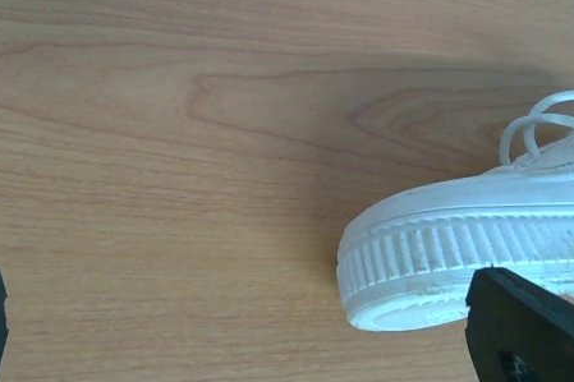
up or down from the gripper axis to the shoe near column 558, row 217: down
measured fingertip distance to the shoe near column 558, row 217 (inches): 6.1
